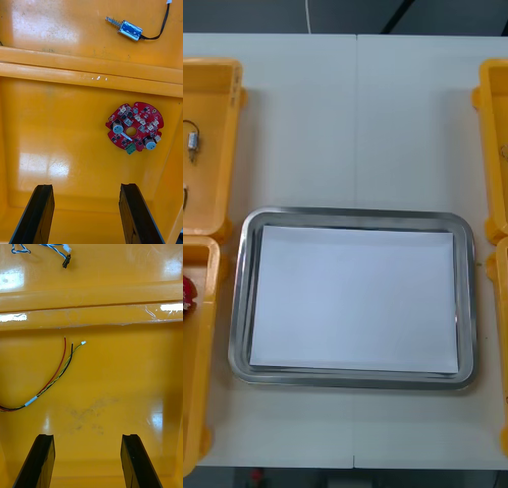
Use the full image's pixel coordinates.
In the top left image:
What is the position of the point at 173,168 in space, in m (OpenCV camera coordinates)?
(0.151, 0.089, 0.262)

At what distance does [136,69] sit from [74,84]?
73 millimetres

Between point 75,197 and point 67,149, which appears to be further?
point 75,197

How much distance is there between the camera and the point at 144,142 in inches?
9.98

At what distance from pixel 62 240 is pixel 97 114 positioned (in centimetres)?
24.3

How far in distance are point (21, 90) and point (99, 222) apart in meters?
0.30

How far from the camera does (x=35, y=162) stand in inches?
10.86

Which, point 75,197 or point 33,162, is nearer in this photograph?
point 33,162

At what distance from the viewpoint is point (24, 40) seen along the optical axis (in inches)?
8.39

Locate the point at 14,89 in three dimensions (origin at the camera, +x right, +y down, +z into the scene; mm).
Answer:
(-115, -46, 232)

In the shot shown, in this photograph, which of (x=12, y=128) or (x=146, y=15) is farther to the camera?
(x=12, y=128)

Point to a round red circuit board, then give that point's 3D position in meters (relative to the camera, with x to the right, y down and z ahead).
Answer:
(135, 128), at (0.079, 0.017, 0.250)

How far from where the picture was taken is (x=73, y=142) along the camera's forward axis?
265mm

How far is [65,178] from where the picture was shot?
28.9cm

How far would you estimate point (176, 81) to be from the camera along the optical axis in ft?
0.56

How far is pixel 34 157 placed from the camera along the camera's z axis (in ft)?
0.89

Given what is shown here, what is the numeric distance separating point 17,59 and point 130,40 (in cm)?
15.7

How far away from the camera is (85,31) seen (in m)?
0.21
